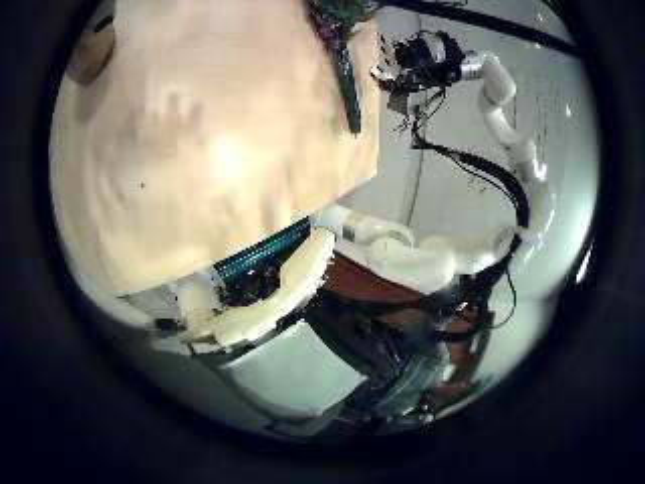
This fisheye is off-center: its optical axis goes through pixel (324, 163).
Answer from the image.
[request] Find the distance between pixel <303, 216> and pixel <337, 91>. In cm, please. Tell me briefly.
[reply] roughly 40 cm
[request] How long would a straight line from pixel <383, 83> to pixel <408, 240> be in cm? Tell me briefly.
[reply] Around 44 cm.
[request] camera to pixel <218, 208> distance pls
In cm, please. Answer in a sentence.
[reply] It's about 25 cm away.
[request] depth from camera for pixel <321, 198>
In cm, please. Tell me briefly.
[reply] About 48 cm from the camera.
